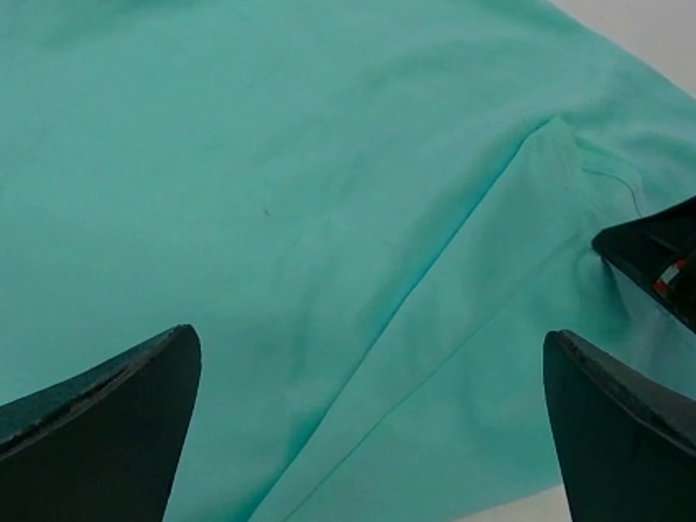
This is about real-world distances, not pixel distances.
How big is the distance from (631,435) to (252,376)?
0.210 metres

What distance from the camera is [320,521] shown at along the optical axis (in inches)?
10.64

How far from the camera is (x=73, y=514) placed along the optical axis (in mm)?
94

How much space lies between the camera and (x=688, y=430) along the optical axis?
0.272 ft

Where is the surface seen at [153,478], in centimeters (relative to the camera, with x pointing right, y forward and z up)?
(-3.6, 12.4, -4.1)

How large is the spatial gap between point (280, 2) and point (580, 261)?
23.1cm

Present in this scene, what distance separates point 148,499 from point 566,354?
8.5cm

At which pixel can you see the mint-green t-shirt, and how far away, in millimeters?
[236, 144], 321 millimeters

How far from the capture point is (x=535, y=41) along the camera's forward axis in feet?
1.466

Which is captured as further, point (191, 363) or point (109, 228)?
point (109, 228)

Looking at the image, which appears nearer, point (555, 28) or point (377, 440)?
point (377, 440)

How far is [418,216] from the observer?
0.350m

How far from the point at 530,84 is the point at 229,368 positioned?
0.281 metres

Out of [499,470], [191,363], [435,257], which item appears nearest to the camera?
[191,363]

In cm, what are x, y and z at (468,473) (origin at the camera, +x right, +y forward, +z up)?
(5.8, 30.6, -10.2)

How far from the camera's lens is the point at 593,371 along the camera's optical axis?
0.111m

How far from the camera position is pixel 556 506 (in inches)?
12.72

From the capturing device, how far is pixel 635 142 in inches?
17.93
